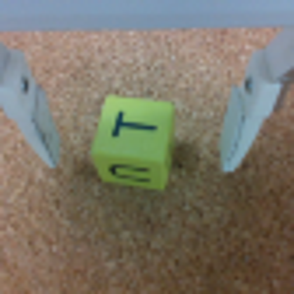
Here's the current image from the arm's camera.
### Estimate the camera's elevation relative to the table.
It's 181 millimeters up.

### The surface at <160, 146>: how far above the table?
Its height is 35 millimeters.

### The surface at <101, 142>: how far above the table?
It's 35 millimeters up.

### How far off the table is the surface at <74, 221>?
Its height is 0 millimeters.

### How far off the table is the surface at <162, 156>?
It's 34 millimeters up.

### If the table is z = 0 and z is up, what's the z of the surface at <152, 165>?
It's 29 millimeters up.

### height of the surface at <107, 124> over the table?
It's 35 millimeters up.

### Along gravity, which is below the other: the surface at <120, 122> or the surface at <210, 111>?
The surface at <210, 111> is lower.

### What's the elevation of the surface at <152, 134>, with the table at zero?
Its height is 35 millimeters.

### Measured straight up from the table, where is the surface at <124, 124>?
Its height is 35 millimeters.

